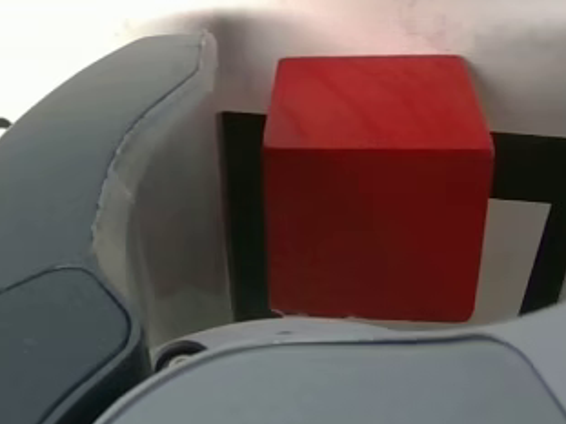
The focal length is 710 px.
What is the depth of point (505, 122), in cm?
16.0
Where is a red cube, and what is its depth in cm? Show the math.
Location: (377, 141)
Opposite edges: (264, 189), (488, 189)
Apparent size = 488 - 264 = 224 px
Physical size: about 3.8 cm
Distance = focal length * physical size / apparent size = 710 * 3.8 / 224 = 12.0 cm
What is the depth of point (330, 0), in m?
0.153
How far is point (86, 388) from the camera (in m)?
0.064
